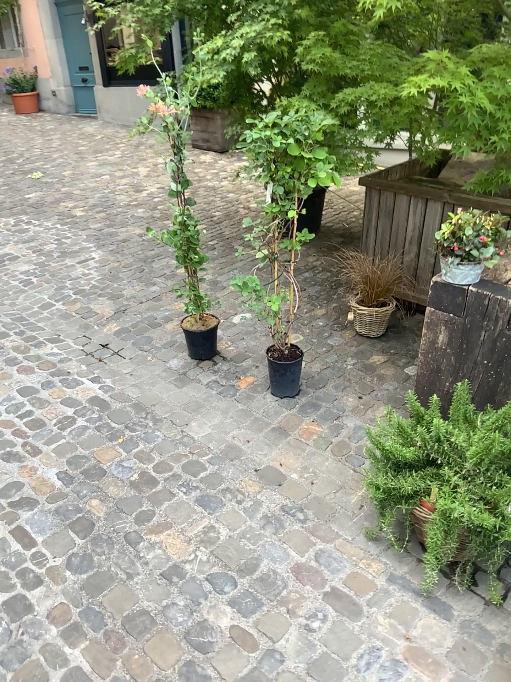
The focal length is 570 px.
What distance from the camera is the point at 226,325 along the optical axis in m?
3.42

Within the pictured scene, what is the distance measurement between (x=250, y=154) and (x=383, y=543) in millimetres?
1520

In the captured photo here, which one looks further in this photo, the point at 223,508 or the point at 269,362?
the point at 269,362

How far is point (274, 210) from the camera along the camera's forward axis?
2338 millimetres

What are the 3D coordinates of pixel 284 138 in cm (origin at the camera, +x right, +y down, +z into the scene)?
(12, -78, 227)

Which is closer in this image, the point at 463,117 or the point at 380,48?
the point at 463,117

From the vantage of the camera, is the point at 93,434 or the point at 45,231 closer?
the point at 93,434

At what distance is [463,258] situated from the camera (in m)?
1.96

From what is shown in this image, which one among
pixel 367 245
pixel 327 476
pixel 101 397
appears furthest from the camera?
pixel 367 245

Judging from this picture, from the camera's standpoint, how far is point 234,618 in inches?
65.2

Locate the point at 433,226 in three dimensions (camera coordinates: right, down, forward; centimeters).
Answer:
(100, -60, 317)

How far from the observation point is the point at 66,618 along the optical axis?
166 centimetres

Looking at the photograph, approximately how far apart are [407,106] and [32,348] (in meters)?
2.31

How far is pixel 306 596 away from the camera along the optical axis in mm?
1721

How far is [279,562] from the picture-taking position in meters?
1.84

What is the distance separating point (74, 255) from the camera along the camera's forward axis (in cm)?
446

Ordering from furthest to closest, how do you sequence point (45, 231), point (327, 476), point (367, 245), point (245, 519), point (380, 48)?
point (45, 231), point (367, 245), point (380, 48), point (327, 476), point (245, 519)

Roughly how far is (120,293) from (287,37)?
190cm

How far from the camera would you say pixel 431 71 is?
199 centimetres

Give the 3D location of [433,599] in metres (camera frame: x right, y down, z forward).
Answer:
(0.55, 0.81, 1.73)

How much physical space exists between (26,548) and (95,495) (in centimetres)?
30

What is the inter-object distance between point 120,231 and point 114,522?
338 cm

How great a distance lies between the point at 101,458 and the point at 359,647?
123 centimetres
